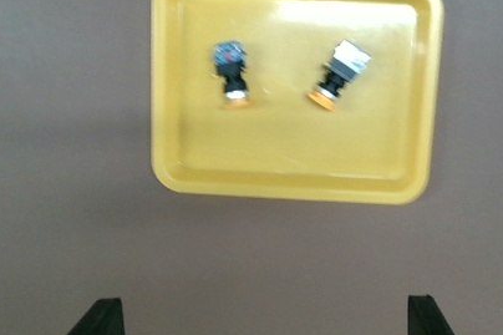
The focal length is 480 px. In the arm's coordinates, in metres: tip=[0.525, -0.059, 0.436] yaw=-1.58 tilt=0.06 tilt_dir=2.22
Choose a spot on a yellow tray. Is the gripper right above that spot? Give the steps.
Yellow tray: at (283, 147)
Where the gripper would land: (303, 123)
Gap right in the image ≈ -0.025 m
Gap up in the image ≈ -0.030 m
Image right, in the arm's axes = (cos(yaw), sin(yaw)) = (cos(-1.58), sin(-1.58)) = (-0.009, -1.000)
Image up, in the arm's axes = (-sin(yaw), cos(yaw)) = (1.000, -0.009)
Move = gap right × image right + gap up × image up = -0.025 × (-0.009, -1.000) + (-0.030) × (1.000, -0.009) = (-0.030, 0.025) m
New position = tip + move = (0.525, -0.059) + (-0.030, 0.025) = (0.495, -0.034) m
Length of the move = √((-0.030)² + 0.025²) = 0.039 m
Lined up (within 0.02 m)? 0.039 ≥ 0.02, so no
